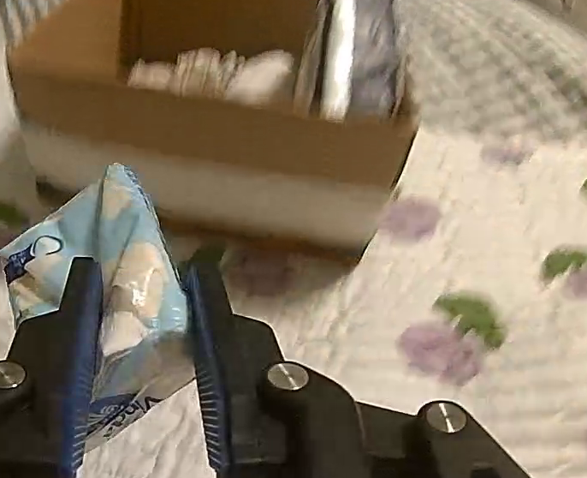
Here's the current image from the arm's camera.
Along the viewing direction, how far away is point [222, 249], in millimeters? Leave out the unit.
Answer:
319
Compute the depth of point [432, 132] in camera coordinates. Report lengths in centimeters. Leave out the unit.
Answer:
41.7
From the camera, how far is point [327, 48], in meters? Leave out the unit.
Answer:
0.276
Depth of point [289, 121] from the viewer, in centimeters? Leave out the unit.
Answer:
24.4
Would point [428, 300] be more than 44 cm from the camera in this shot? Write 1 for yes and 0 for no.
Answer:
0
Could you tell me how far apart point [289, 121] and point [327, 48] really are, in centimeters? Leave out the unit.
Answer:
6.1
